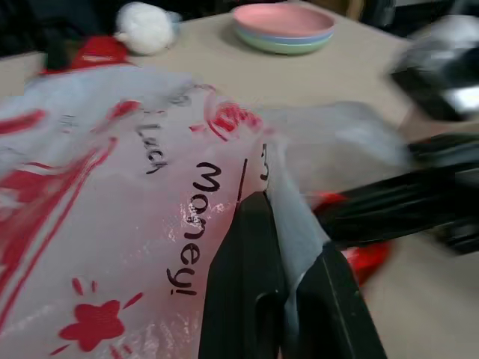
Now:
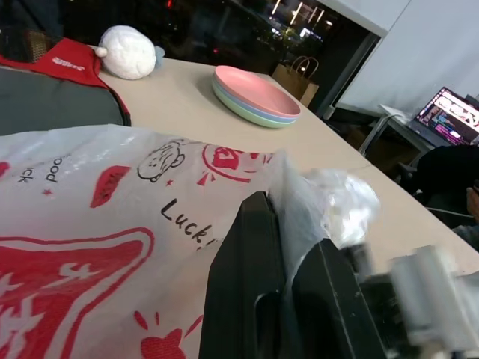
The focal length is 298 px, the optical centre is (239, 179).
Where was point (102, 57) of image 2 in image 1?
[124, 41]
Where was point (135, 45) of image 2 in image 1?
[148, 19]
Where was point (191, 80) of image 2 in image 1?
[214, 33]
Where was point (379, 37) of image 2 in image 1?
out of view
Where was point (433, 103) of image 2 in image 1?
out of view
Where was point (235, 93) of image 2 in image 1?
[256, 29]
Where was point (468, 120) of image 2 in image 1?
out of view
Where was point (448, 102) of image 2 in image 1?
out of view
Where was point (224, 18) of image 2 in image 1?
out of view
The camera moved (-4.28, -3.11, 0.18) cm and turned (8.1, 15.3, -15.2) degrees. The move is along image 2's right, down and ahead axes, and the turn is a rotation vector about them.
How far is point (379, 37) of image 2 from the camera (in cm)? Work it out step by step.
Match in image 1: out of view, so can't triangulate
Depth by eye ~ 123.5 cm
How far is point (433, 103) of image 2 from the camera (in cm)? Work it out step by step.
Match in image 1: out of view, so can't triangulate
Depth by eye ~ 139.2 cm
